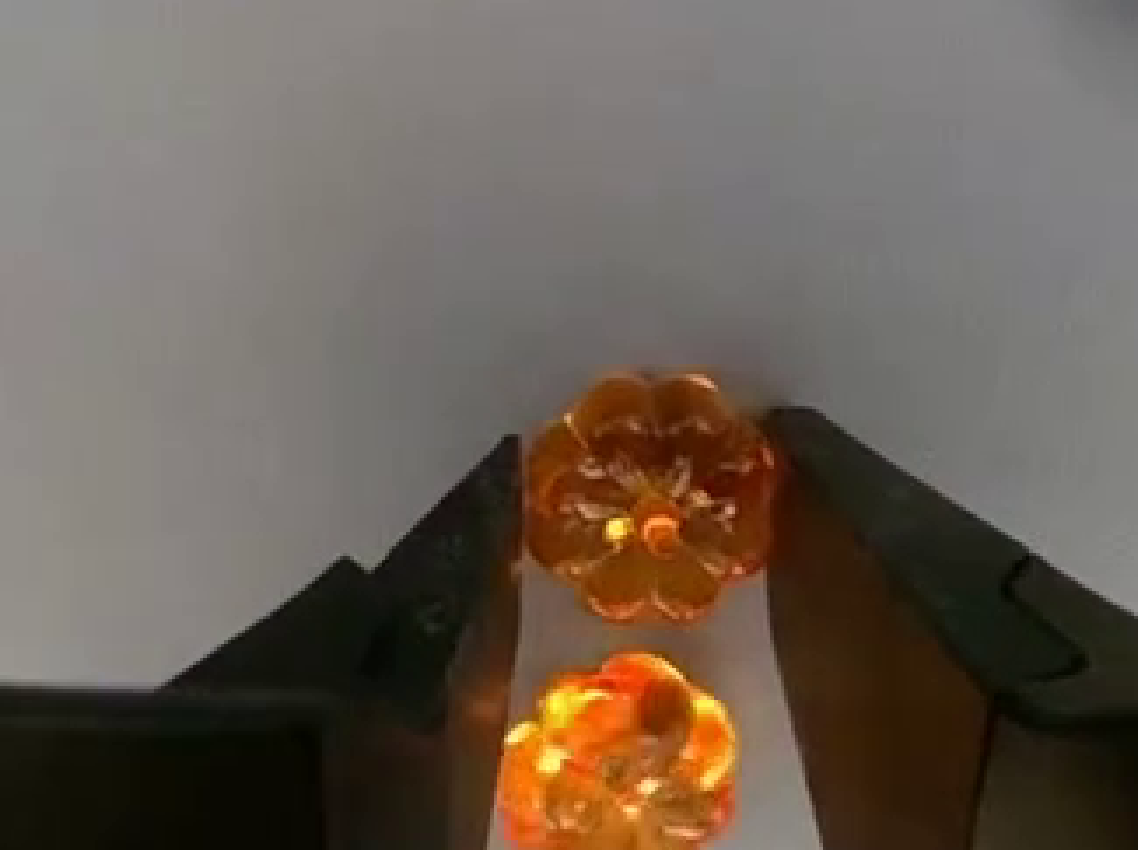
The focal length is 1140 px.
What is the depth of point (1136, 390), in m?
0.100
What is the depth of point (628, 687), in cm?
10.1
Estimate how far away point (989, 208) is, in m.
0.098
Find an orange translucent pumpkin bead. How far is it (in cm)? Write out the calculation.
Location: (649, 463)
Edge pixels: (567, 583), (738, 412)
Apparent size = sqrt((738 - 567)**2 + (583 - 412)**2) = 242 px
Physical size ~ 2.1 cm
Distance from the camera = focal length * physical size / apparent size = 1140 * 2.1 / 242 = 9.9 cm
